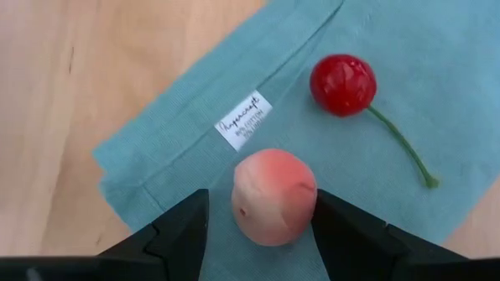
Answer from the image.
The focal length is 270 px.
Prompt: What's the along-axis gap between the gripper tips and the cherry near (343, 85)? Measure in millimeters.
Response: Looks like 8 millimeters.

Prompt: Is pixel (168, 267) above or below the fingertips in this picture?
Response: Pixel (168, 267) appears below the fingertips in the picture.

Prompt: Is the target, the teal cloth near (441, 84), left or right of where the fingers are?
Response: Right.

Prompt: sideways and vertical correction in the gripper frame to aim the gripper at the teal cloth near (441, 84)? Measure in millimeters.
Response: Move the gripper 75 millimeters right and 43 millimeters up.

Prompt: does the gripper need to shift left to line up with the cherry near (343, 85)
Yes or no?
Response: No

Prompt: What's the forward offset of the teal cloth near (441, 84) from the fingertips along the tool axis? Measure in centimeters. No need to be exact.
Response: Approximately 2 centimeters.

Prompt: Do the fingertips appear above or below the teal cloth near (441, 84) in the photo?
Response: The fingertips appear below the teal cloth near (441, 84) in the photo.

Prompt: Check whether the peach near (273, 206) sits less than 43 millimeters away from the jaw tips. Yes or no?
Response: Yes

